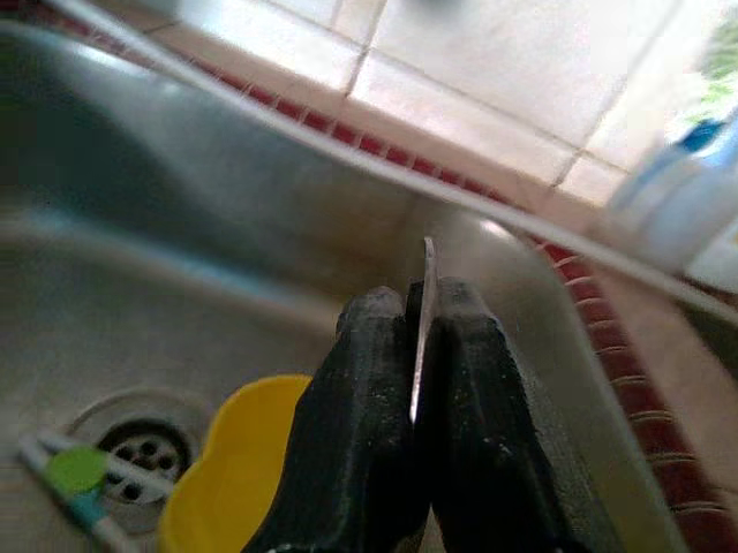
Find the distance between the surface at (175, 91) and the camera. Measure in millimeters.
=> 280 mm
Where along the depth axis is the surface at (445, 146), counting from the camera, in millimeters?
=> 364 mm
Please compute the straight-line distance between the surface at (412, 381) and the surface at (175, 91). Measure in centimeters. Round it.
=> 28 cm
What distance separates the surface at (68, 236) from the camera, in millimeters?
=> 320 mm
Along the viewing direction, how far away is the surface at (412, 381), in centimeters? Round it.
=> 7 cm
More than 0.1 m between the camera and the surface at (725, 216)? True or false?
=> True
